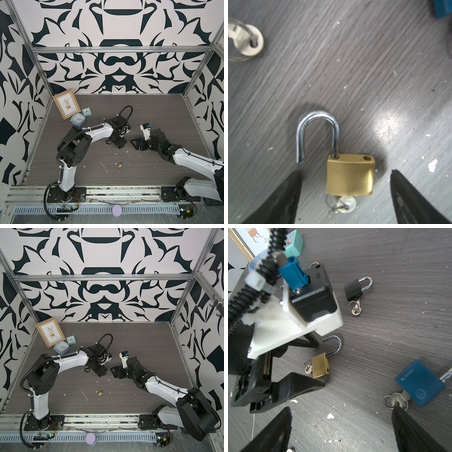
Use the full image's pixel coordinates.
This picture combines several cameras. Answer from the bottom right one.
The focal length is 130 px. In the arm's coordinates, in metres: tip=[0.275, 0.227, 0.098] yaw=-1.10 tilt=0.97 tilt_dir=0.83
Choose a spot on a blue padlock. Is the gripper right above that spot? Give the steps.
Blue padlock: at (420, 383)
Spot straight below the gripper: (371, 406)
Error right in the picture ≈ 0.060 m
Error up in the picture ≈ 0.023 m
Picture right, in the arm's axes = (cos(yaw), sin(yaw)) = (cos(-1.10), sin(-1.10)) = (0.454, -0.891)
Picture up, in the arm's axes = (-sin(yaw), cos(yaw)) = (0.891, 0.454)
Move = error right × picture right + error up × picture up = 0.060 × (0.454, -0.891) + 0.023 × (0.891, 0.454) = (0.048, -0.043) m
Goal = tip + move = (0.275, 0.227) + (0.048, -0.043) = (0.323, 0.184) m
Distance to move = √(0.048² + (-0.043)²) = 0.064 m
Lined up (within 0.02 m)? 0.064 ≥ 0.02, so no
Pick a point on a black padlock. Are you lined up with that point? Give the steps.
Black padlock: at (353, 290)
Spot straight below the gripper: (371, 406)
Error right in the picture ≈ -0.010 m
Error up in the picture ≈ 0.174 m
Picture right, in the arm's axes = (cos(yaw), sin(yaw)) = (cos(-1.10), sin(-1.10)) = (0.454, -0.891)
Picture up, in the arm's axes = (-sin(yaw), cos(yaw)) = (0.891, 0.454)
Move = error right × picture right + error up × picture up = -0.010 × (0.454, -0.891) + 0.174 × (0.891, 0.454) = (0.150, 0.088) m
Goal = tip + move = (0.275, 0.227) + (0.150, 0.088) = (0.425, 0.315) m
Distance to move = √(0.150² + 0.088²) = 0.174 m
Lined up (within 0.02 m)? 0.174 ≥ 0.02, so no
